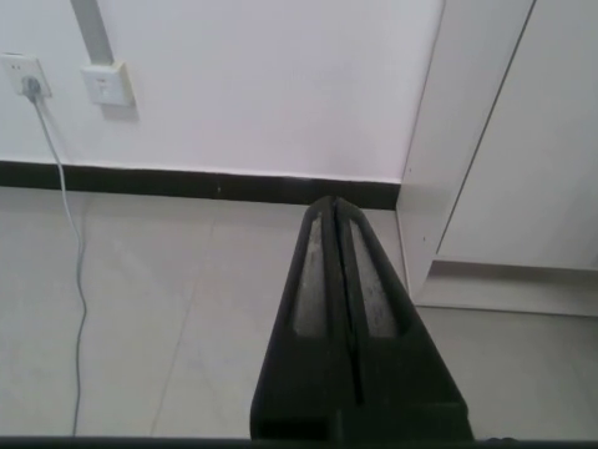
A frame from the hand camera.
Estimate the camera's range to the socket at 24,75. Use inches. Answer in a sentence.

The socket at 24,75 appears at a camera distance of 29.1 inches.

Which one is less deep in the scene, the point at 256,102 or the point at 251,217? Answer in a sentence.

For the point at 256,102 versus the point at 251,217, closer to the camera is the point at 256,102.

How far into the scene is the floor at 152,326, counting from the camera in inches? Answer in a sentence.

Relative to the camera, the floor at 152,326 sits at a depth of 28.1 inches.

